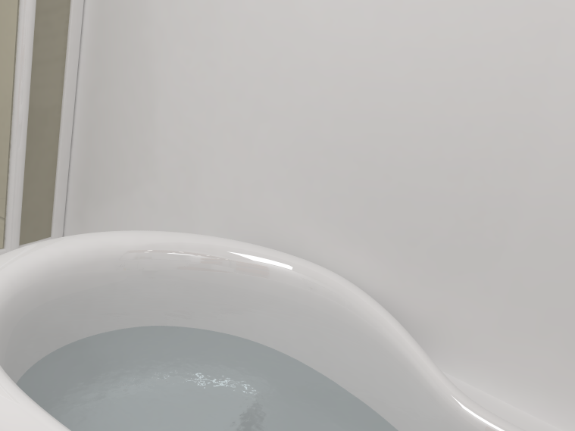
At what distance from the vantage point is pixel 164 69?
2.06 m

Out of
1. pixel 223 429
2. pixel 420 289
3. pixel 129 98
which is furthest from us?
pixel 129 98

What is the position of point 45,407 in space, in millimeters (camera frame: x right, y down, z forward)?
(-469, 372, 1299)

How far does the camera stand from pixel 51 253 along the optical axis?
1472mm

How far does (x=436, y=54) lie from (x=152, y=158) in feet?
3.28

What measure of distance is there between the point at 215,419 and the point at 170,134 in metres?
1.00

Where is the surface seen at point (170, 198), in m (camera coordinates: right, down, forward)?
(-0.37, -0.05, 2.12)

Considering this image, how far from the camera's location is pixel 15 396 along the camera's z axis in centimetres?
97

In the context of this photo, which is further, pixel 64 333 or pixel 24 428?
pixel 64 333

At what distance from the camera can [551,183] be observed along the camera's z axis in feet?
4.65

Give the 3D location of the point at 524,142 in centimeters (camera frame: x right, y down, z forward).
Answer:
(51, -16, 144)

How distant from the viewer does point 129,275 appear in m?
1.62

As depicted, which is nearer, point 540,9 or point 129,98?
point 540,9

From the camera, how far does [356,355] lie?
5.13 ft

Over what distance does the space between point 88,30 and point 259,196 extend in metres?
0.89

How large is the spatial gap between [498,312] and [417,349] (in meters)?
0.22

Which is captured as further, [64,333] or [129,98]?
[129,98]

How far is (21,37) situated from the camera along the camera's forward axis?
205 centimetres

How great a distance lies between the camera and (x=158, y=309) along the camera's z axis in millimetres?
1682

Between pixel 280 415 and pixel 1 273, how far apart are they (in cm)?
64

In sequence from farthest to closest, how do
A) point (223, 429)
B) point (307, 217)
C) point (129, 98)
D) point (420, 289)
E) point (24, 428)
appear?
1. point (129, 98)
2. point (307, 217)
3. point (420, 289)
4. point (223, 429)
5. point (24, 428)

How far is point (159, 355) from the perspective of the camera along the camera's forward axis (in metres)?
1.56

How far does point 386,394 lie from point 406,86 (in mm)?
708
